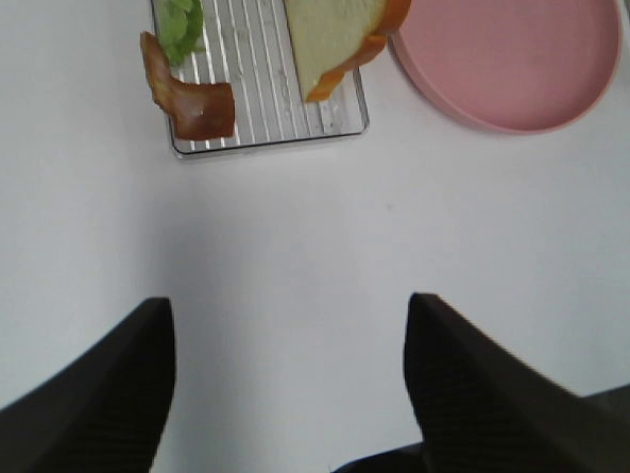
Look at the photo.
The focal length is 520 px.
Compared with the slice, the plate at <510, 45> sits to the right in the photo.
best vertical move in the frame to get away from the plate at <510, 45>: down
